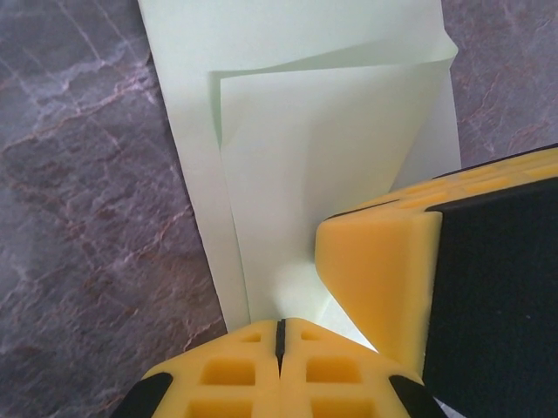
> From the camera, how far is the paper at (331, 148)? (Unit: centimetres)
About 9.6 centimetres from the camera.
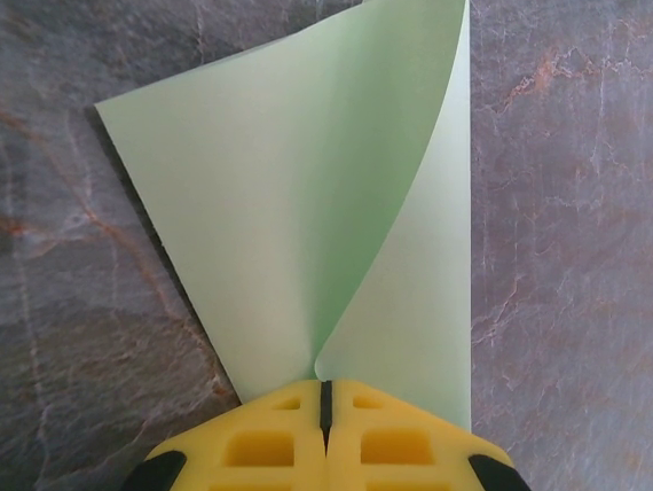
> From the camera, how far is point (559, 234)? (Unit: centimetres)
About 18.1 centimetres from the camera.
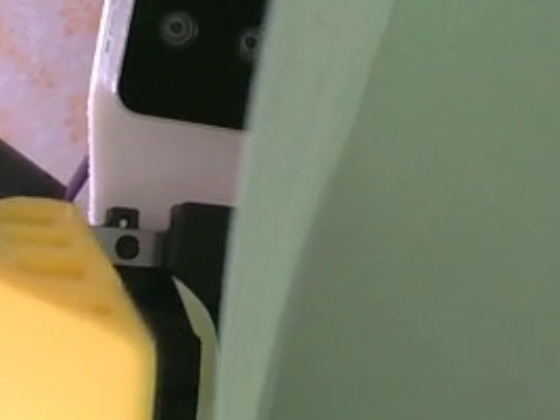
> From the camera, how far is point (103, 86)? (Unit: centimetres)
About 18.9 centimetres from the camera.
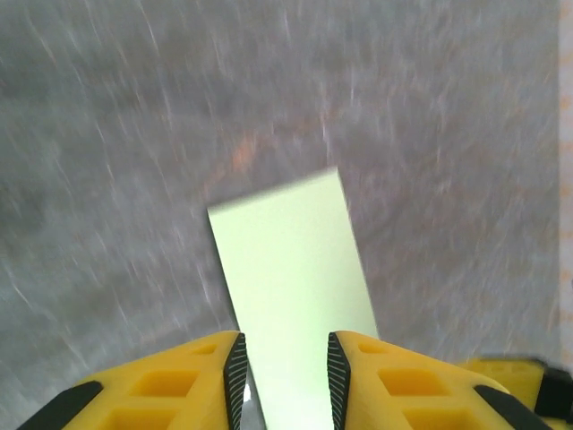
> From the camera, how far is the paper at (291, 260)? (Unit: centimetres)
About 20.1 centimetres from the camera.
